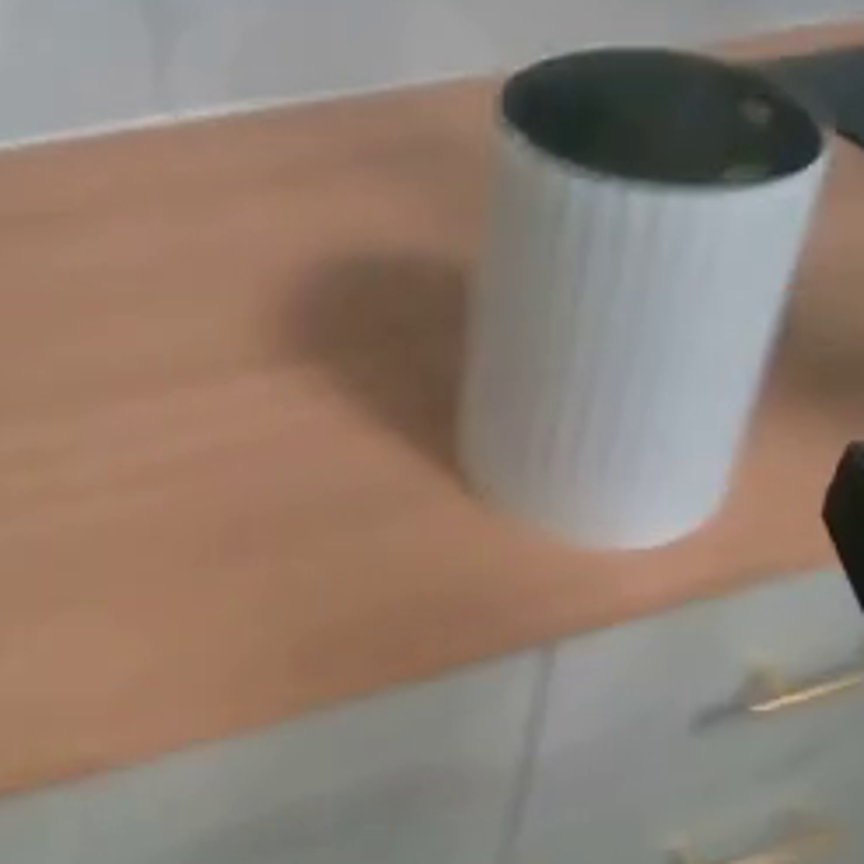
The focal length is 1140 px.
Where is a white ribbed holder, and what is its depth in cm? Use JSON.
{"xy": [662, 159], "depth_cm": 50.2}
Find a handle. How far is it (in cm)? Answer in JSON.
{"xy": [809, 841], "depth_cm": 95.2}
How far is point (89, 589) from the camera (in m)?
0.57
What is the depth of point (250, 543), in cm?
59.6
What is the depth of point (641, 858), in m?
0.86
